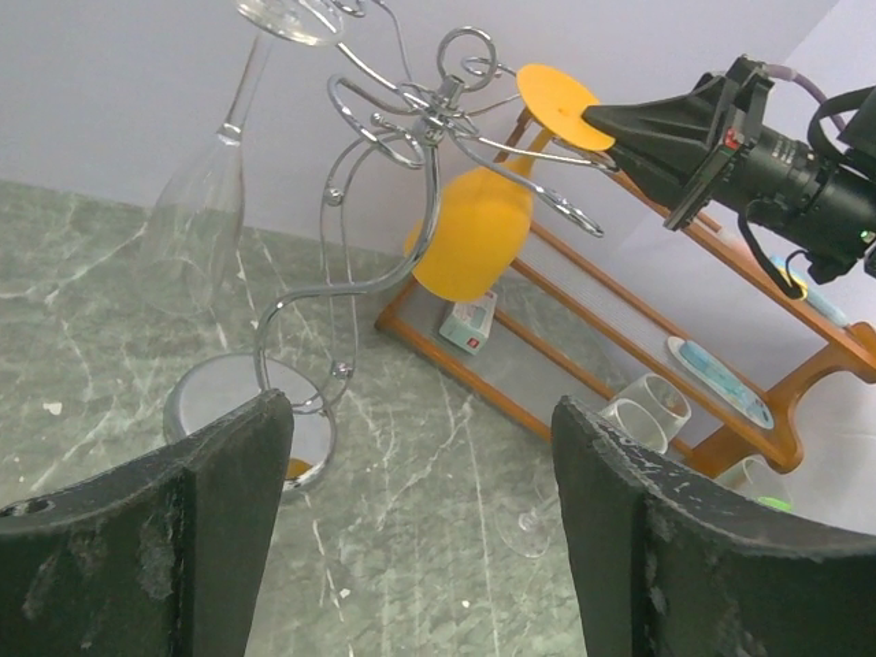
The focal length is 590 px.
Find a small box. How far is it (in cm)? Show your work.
Position in the image: (464, 329)
Edge pixels: (449, 307), (490, 326)
Size in pixels = √((490 − 449)² + (326 − 307)²) = 45 px
Actual size ≈ 5.9 cm
Distance from the camera = focal length × actual size / size in pixels = 590 × 5.9 / 45 = 77.4 cm
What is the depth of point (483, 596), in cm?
52.0
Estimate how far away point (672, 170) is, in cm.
37.9
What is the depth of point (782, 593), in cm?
4.9
